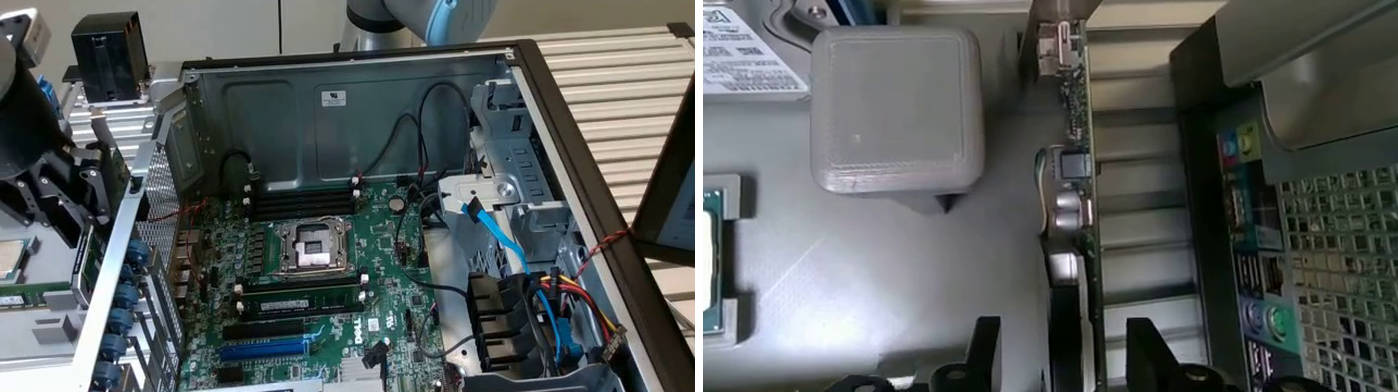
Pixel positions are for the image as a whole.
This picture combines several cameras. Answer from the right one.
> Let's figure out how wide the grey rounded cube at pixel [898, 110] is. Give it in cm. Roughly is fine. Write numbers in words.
three centimetres
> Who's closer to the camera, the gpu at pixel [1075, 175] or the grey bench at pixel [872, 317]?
the gpu
